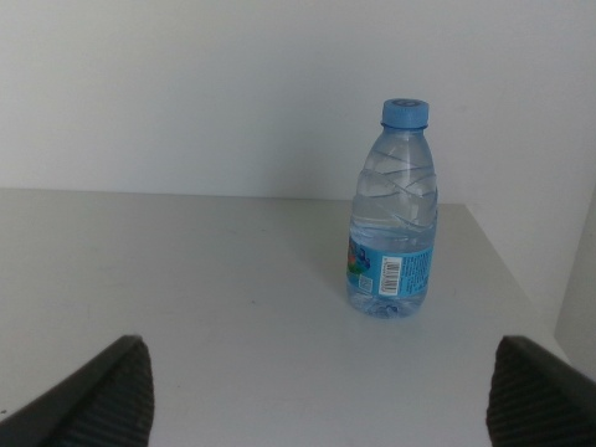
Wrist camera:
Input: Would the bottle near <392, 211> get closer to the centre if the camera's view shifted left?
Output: No.
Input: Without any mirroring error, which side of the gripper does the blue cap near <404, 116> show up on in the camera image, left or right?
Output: Right.
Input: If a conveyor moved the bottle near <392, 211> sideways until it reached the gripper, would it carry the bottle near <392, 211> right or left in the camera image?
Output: Left.
